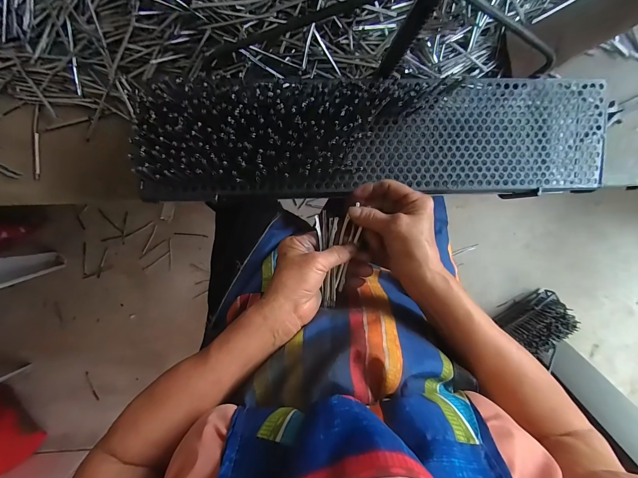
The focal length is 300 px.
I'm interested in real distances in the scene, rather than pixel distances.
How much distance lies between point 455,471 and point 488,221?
982 millimetres

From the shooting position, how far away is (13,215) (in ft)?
2.631

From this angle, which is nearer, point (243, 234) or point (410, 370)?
point (410, 370)

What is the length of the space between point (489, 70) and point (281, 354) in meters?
0.499

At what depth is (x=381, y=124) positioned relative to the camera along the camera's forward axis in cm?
38.6

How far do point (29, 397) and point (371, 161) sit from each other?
120.8cm

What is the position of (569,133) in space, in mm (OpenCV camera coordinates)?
(335, -141, 400)

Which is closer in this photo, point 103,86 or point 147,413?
point 147,413

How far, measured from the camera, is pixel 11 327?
89.6cm

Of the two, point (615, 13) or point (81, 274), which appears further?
point (81, 274)

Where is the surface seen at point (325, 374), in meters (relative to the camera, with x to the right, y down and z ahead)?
(0.006, 0.124, 0.274)

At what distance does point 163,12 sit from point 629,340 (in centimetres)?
162.3

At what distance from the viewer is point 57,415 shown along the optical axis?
35.24 inches

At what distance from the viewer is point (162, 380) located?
0.969 ft

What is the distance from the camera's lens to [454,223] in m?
1.049

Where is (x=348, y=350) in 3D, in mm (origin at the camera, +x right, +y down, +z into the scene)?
(28, 105, 282)

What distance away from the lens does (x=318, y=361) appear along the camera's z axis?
0.936 feet

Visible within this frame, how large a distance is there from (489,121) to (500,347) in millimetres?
282

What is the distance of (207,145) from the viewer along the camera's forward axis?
33.0 centimetres

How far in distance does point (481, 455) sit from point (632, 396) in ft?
5.014

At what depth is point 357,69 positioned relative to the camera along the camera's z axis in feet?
1.395

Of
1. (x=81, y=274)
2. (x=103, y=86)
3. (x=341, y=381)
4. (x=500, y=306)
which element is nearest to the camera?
(x=341, y=381)

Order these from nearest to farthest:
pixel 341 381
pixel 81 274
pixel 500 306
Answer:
pixel 341 381 → pixel 81 274 → pixel 500 306
